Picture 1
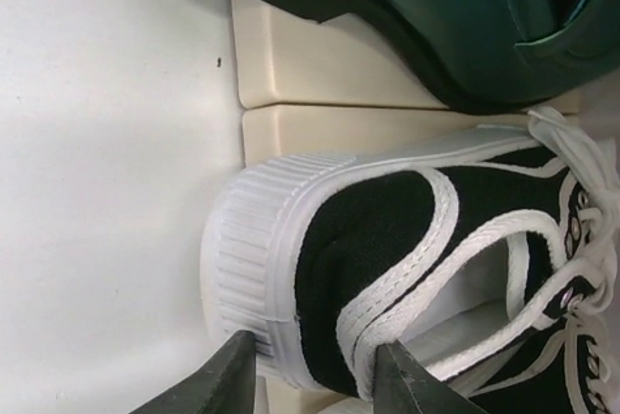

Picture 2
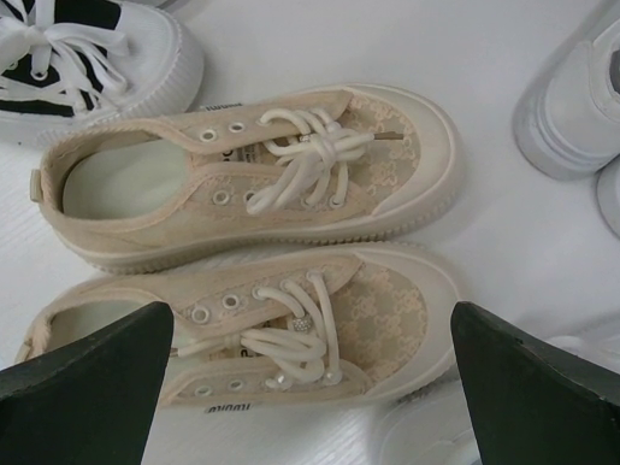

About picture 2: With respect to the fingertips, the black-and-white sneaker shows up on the left side of the frame.
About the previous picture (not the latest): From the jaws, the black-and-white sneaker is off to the right as seen in the photo.
